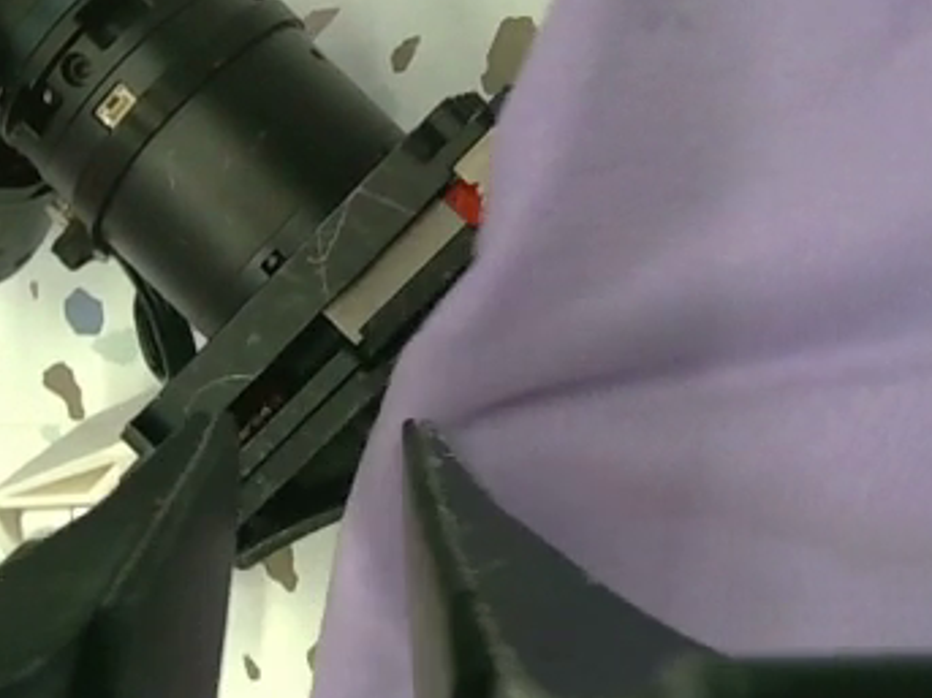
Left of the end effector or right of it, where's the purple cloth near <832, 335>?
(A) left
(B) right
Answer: B
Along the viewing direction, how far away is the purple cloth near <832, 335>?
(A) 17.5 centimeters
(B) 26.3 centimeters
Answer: A
